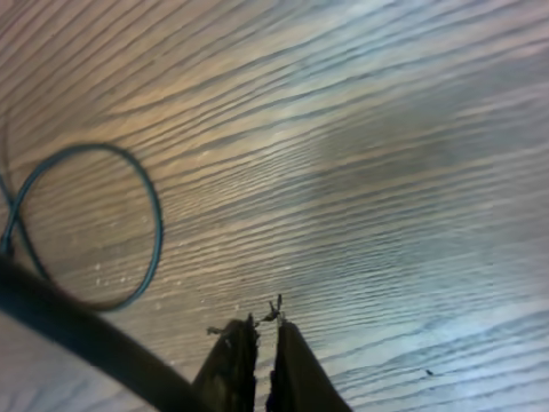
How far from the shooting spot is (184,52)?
0.189 m

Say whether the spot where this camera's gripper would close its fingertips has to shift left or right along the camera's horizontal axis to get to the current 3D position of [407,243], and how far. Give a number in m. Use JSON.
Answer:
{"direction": "right", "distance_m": 0.067}

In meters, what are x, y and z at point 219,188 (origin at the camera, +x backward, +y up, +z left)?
(-0.204, 0.010, 0.031)

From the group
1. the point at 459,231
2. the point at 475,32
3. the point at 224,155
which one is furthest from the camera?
the point at 224,155

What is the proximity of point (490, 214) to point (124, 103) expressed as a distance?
0.197 m

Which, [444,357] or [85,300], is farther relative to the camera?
[85,300]

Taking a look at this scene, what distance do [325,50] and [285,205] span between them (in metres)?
0.078

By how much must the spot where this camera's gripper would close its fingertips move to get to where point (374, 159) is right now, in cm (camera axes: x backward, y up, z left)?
(-8.4, 5.7, -4.9)

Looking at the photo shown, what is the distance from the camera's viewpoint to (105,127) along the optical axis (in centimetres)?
21.3

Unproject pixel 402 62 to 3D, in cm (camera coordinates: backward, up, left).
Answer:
(-16.5, 6.4, -5.7)

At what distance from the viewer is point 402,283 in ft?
0.624

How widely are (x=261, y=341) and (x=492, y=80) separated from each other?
0.180m

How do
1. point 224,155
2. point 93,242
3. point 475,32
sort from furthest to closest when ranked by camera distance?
point 93,242 → point 224,155 → point 475,32

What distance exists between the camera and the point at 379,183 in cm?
18.1

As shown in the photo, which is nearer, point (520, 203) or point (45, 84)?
point (520, 203)

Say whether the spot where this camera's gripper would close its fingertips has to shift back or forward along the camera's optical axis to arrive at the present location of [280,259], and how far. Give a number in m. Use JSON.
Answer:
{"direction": "forward", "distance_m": 0.110}

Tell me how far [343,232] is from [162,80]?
12.5 cm

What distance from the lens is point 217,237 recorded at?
21.2cm

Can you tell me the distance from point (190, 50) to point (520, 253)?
0.616 feet

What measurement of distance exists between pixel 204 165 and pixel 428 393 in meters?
0.174

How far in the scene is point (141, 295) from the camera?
238 millimetres

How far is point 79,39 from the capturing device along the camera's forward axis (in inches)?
8.00

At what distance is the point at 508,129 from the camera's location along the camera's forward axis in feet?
0.527

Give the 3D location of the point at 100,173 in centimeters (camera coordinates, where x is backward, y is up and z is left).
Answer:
(-22.2, 2.0, 10.6)

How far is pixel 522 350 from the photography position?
183 millimetres

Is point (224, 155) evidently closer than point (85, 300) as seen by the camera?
Yes

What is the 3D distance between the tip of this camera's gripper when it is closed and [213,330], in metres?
0.145
